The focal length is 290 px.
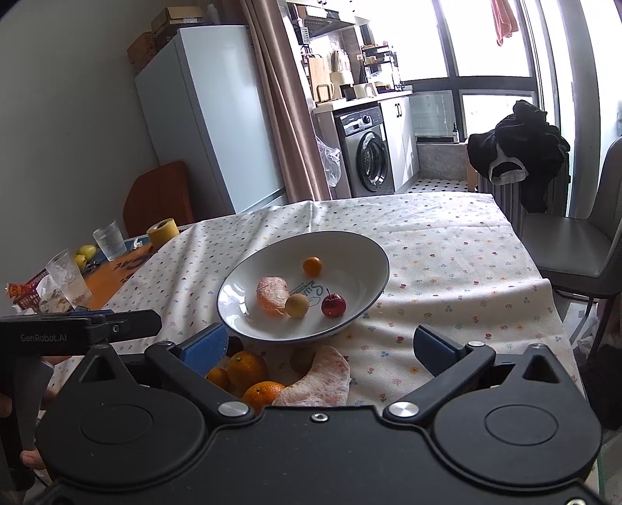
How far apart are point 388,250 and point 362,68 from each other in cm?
276.9

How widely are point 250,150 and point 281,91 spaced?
329mm

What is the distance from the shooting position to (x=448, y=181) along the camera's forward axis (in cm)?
250.1

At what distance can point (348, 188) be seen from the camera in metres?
1.776

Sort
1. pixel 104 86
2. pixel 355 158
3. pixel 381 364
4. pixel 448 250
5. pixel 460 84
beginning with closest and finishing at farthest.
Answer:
1. pixel 381 364
2. pixel 448 250
3. pixel 104 86
4. pixel 355 158
5. pixel 460 84

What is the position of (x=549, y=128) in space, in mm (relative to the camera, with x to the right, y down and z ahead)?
(905, -504, 786)

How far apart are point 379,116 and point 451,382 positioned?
2.213 metres

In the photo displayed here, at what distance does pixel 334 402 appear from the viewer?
0.673 ft

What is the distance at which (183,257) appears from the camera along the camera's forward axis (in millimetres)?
537

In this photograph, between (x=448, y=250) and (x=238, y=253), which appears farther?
(x=238, y=253)

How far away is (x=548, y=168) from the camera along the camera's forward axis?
31.75 inches

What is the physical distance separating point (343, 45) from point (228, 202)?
92.26 inches

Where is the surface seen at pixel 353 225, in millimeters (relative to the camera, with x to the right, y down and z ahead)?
(59, -54, 498)

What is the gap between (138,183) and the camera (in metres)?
1.229

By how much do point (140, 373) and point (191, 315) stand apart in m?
0.319

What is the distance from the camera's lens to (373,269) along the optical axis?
0.330m

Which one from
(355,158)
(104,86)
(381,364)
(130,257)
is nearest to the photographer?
(381,364)

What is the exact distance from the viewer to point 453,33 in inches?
71.00

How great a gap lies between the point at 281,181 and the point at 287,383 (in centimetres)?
122.3

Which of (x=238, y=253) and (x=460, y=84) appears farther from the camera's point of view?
(x=460, y=84)

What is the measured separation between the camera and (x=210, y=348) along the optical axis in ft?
0.375

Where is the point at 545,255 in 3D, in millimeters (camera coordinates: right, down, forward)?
(738, -3, 734)
